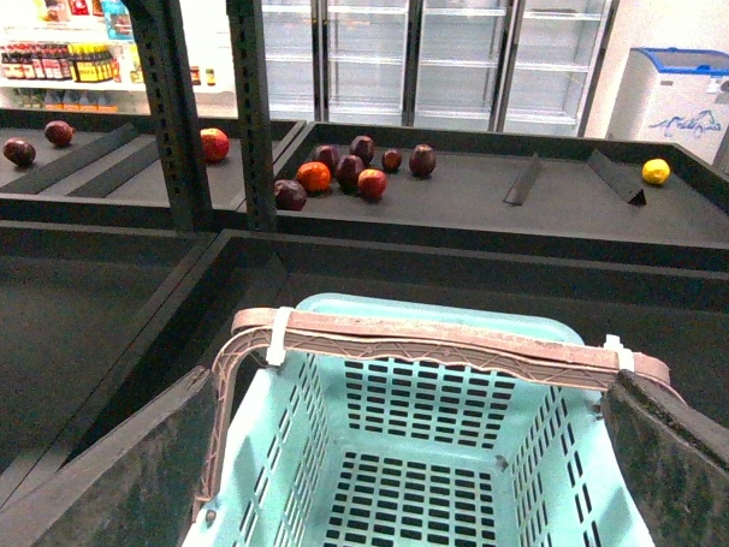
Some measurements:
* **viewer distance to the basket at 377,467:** 55.2 cm.
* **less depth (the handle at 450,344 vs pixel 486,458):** The handle at 450,344.
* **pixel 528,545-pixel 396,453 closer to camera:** Pixel 528,545.
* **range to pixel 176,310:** 69.1 cm.
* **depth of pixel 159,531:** 7.4 cm.
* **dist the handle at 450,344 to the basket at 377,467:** 33.1 cm.
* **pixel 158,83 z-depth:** 77.1 cm.
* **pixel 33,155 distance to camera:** 137.6 cm.
